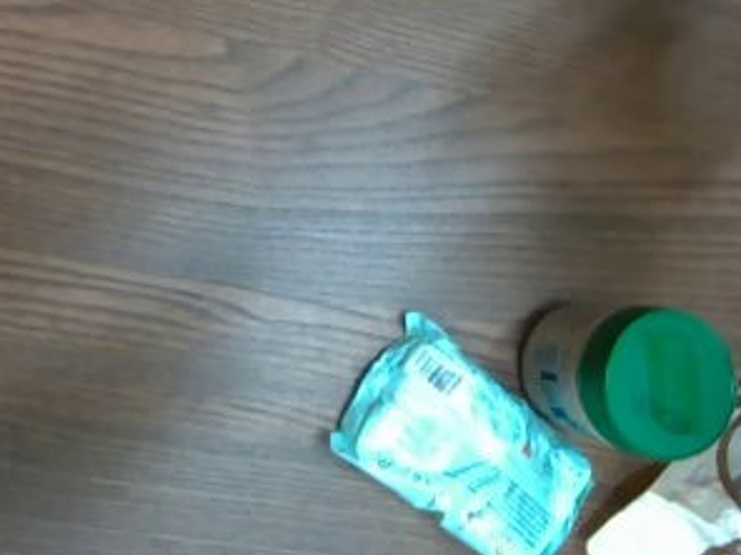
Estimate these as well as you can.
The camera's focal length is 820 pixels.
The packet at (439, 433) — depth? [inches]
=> 15.4 in
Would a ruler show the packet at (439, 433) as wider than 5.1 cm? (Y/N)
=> Y
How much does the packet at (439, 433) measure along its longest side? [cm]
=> 12.2 cm
